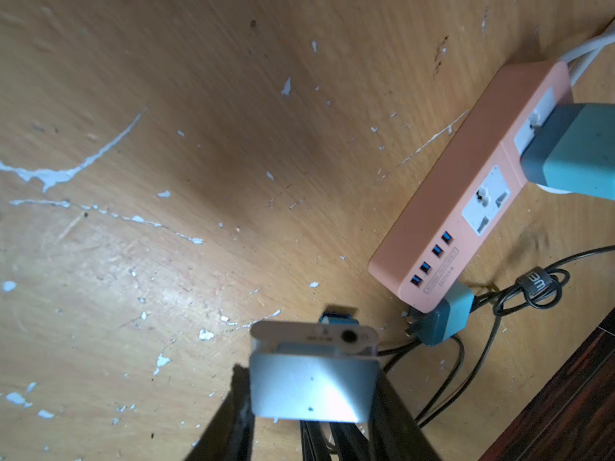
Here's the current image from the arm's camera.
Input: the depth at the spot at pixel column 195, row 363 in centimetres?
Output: 15.4
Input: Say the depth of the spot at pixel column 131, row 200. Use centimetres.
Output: 11.0
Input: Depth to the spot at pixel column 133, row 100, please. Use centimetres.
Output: 9.8
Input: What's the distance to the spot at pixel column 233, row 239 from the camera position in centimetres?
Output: 13.5
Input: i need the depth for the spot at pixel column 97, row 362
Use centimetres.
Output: 12.9
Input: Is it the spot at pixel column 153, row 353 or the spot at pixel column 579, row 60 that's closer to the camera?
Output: spot at pixel column 153, row 353
